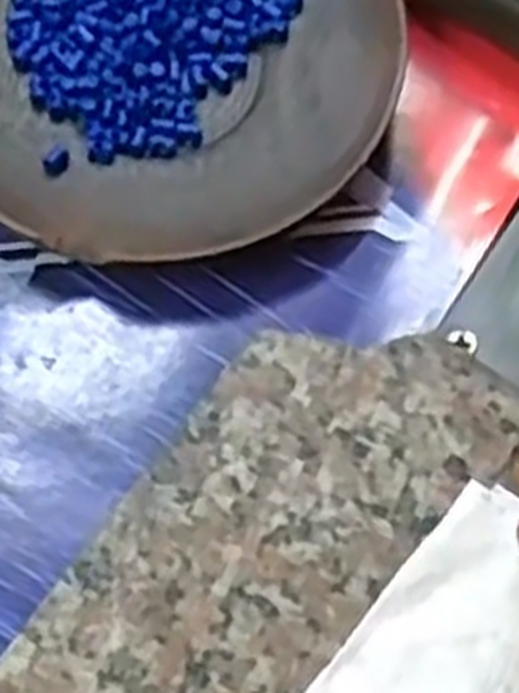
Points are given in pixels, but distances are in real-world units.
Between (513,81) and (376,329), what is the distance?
0.250ft

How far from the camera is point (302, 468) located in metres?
0.230

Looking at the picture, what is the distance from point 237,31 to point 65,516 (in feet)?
0.413

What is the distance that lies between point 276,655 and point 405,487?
42 mm

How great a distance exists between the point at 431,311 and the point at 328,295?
0.024 meters

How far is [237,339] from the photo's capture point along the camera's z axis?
26.5 centimetres

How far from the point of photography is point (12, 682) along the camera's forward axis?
0.211 metres

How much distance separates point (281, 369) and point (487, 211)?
7.3 cm

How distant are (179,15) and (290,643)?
156 millimetres

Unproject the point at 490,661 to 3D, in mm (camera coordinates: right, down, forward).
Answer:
(43, 58, 211)

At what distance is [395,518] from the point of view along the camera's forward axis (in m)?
0.226

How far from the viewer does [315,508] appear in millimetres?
226

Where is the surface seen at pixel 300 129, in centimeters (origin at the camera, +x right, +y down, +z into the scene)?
(1.0, -5.1, 28.1)

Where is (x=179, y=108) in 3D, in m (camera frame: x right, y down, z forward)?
(-0.019, -0.056, 0.284)

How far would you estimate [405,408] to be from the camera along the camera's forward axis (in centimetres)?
23.6

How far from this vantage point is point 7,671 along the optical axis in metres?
0.212

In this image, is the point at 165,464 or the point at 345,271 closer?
the point at 165,464

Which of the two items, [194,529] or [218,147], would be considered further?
[218,147]

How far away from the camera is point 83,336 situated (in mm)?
267

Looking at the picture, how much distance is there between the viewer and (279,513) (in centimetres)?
22.6
